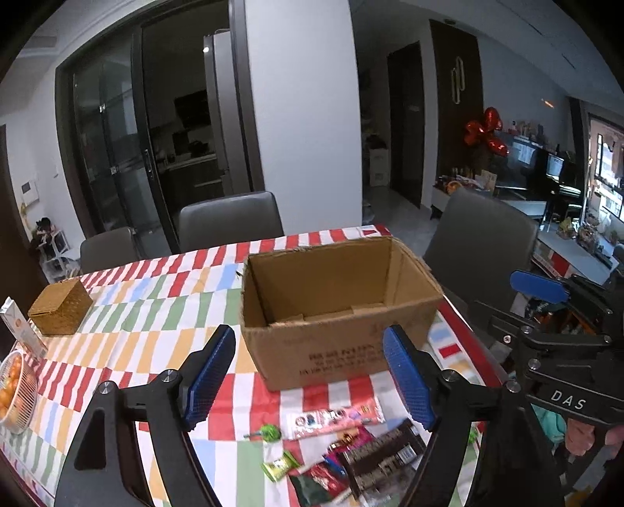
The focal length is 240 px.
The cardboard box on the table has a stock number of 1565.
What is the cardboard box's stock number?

1565.

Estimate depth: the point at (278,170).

Around 131.0 cm

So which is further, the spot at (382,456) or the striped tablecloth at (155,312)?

The striped tablecloth

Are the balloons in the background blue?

No, they're red.

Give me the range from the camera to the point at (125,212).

Around 137.7 cm

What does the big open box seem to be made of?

Cardboard.

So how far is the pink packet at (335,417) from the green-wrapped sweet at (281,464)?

Around 9.4 cm

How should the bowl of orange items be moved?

Keep it level so nothing spills.

